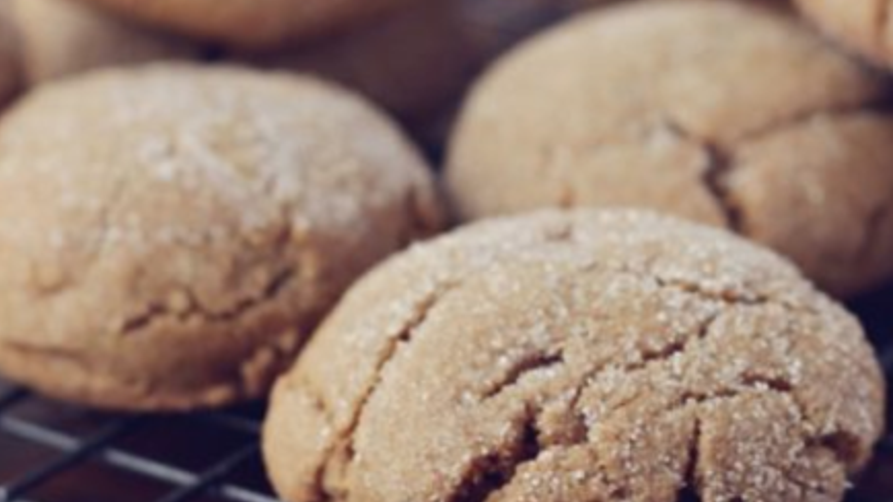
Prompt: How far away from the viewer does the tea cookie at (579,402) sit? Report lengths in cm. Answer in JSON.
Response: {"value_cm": 33.2}

